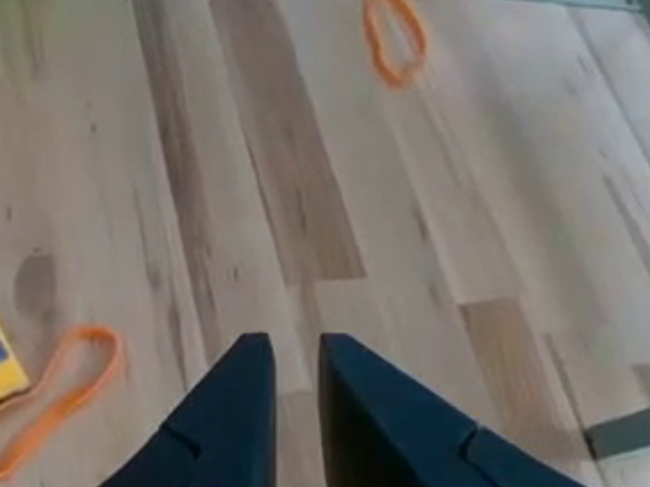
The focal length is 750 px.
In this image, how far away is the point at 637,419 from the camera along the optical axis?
13.53 inches

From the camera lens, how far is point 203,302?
324 mm

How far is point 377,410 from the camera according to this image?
0.080 m

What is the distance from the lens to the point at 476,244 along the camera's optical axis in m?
0.404

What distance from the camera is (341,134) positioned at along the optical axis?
402 mm

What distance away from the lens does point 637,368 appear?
40.8 cm

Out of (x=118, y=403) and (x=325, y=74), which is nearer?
(x=118, y=403)

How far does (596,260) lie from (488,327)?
0.305 ft

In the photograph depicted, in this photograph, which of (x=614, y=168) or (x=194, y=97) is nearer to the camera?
(x=194, y=97)

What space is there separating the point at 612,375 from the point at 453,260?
0.099 m

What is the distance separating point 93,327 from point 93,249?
0.120 feet

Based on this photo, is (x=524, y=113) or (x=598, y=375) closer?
(x=598, y=375)

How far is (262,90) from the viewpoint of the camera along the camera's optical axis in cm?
39.5

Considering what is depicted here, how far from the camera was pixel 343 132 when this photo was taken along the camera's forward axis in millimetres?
404

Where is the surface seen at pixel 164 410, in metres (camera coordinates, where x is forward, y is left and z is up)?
(0.295, 0.065, -0.067)

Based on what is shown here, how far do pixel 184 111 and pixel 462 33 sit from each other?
0.678 ft

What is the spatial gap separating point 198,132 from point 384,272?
0.377ft

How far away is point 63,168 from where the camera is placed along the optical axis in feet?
1.070

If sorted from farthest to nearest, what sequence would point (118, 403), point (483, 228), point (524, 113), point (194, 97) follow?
point (524, 113) → point (483, 228) → point (194, 97) → point (118, 403)

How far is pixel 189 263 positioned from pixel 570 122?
0.901 feet

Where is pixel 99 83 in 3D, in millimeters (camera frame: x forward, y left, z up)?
(356, 111, 79)

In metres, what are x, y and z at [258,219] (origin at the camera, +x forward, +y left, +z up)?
(0.355, 0.033, 0.012)

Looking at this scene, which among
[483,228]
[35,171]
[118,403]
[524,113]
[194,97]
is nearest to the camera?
[118,403]
